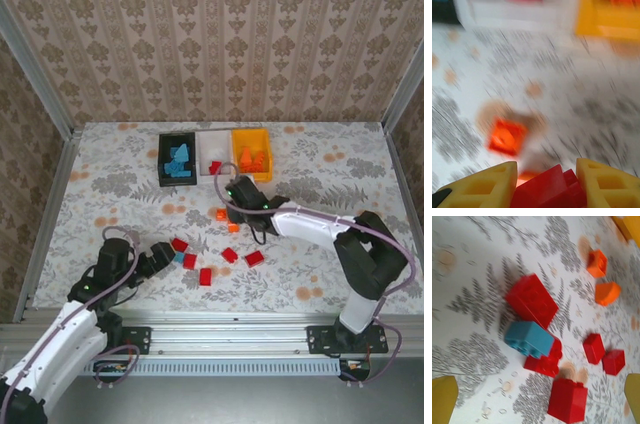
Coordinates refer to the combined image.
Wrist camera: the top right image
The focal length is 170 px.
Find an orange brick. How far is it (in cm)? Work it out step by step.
Pixel: (506, 136)
Edges: (491, 132), (522, 142)
Size in the image = √((522 - 491)² + (142 - 132)²) = 33 px
True size ≈ 3.1 cm
Depth = focal length × true size / size in the image = 170 × 3.1 / 33 = 16.0 cm
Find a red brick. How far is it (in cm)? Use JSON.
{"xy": [552, 187], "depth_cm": 7.5}
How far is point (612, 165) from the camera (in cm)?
16.1
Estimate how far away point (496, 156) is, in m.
0.174
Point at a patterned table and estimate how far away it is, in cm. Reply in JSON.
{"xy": [611, 109], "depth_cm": 17.3}
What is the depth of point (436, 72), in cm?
20.5
